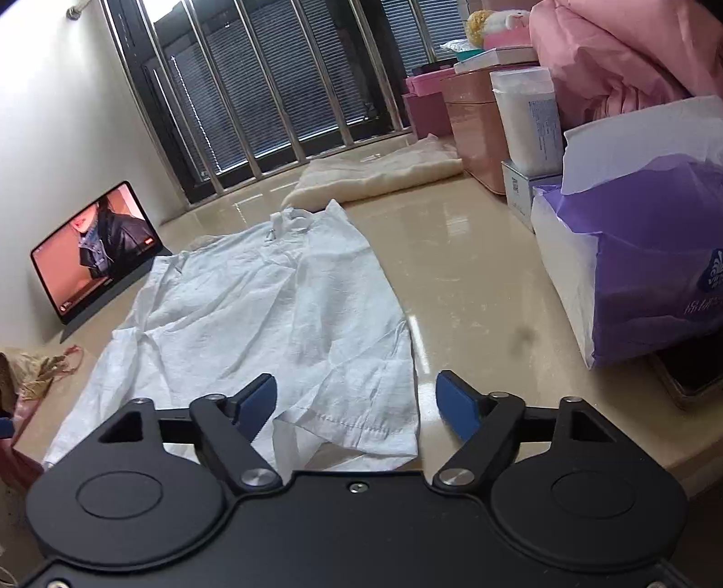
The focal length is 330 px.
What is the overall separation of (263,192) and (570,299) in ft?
2.191

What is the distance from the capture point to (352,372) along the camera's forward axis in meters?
0.179

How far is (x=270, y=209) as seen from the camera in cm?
54.8

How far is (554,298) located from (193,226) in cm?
71.1

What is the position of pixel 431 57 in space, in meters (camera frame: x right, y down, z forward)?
(0.165, -0.551, 0.640)

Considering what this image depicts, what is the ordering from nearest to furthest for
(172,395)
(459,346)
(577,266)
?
(577,266), (459,346), (172,395)

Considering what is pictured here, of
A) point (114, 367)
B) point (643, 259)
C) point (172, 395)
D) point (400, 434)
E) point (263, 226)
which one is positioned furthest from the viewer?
point (263, 226)

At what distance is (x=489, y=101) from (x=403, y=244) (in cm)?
15.4

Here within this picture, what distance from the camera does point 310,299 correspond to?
9.76 inches

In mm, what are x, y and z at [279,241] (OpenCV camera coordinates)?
(-92, -59, 374)

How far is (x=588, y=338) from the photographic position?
12.2cm

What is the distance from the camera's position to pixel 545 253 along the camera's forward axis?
176mm

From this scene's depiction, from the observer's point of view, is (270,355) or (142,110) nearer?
(270,355)

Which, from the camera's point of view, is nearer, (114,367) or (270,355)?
(270,355)

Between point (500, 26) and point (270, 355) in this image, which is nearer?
point (270, 355)

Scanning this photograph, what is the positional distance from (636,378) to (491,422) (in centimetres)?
10.9

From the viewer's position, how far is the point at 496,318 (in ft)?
0.614

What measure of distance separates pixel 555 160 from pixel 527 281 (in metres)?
0.099

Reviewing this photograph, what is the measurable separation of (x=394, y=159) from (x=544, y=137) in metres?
0.326

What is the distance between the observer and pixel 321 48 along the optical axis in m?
0.689

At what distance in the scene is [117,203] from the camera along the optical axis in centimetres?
56.1

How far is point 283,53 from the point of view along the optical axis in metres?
0.692

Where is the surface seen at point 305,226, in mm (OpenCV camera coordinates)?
(-65, -78, 387)
